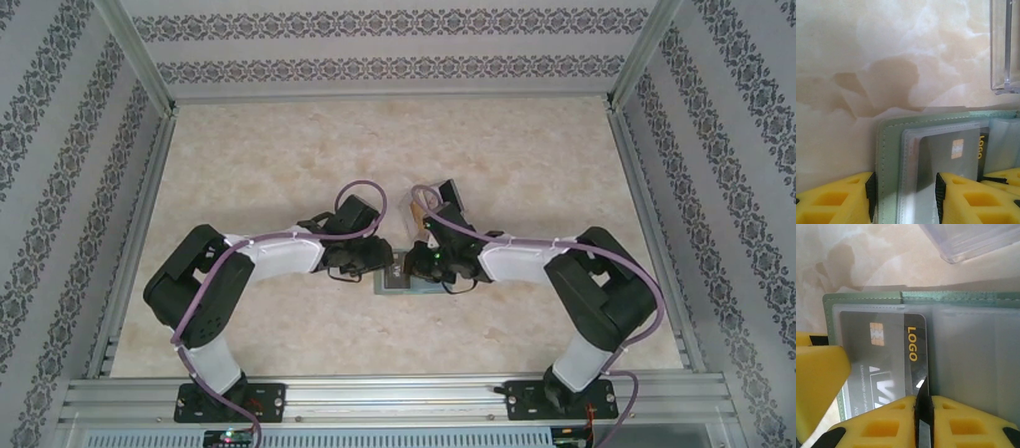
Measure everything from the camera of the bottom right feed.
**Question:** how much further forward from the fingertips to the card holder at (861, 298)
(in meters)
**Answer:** approx. 0.03 m

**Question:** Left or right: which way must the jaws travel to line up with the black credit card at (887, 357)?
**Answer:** left

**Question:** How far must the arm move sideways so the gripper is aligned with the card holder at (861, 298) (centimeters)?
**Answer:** left 3 cm

